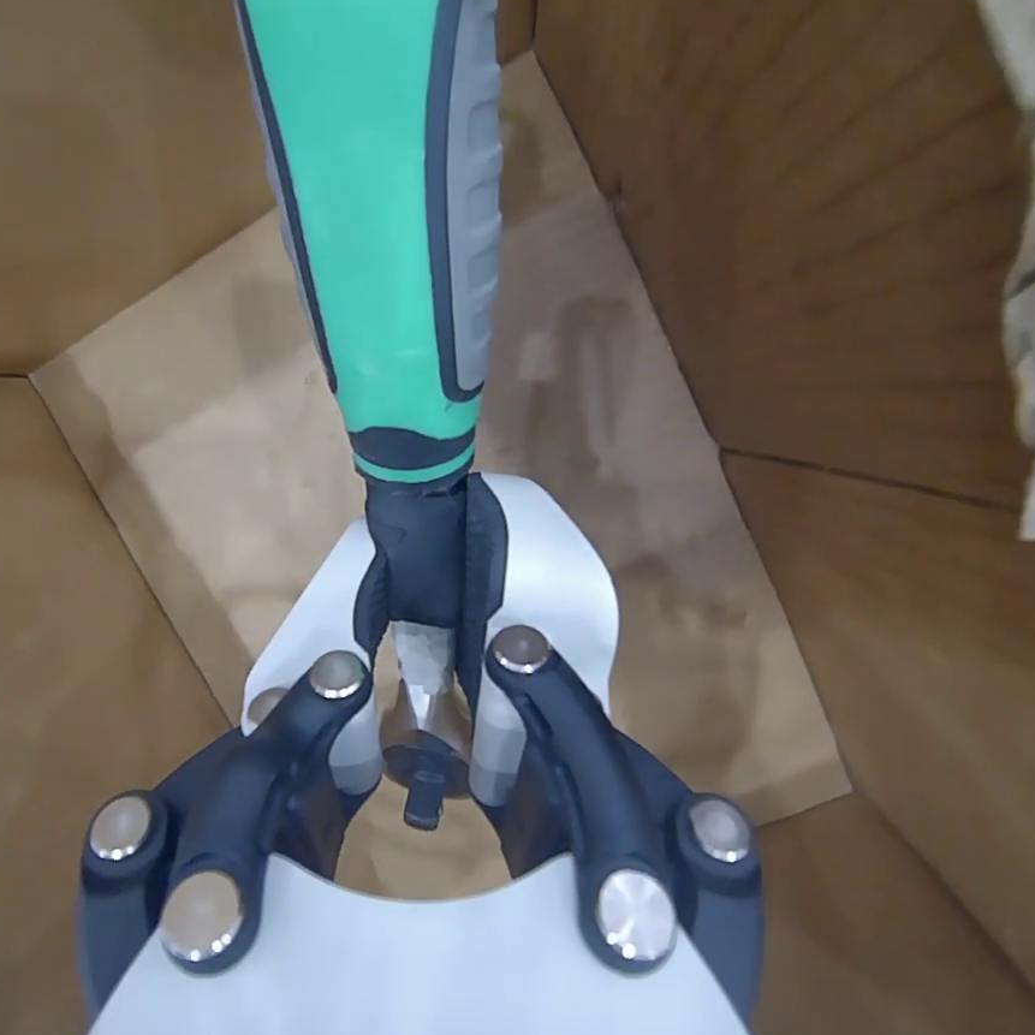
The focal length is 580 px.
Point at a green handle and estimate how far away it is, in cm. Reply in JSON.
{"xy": [366, 10], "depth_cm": 5.2}
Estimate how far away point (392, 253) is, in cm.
6.9
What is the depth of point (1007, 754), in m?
0.107
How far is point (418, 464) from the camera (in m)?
0.098
